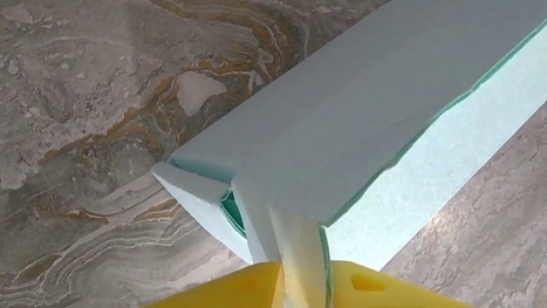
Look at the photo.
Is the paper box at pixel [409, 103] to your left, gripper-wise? No
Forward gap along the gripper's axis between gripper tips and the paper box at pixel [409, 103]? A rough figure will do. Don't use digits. Three centimetres
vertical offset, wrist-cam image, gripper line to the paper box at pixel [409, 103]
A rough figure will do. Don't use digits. Three centimetres up
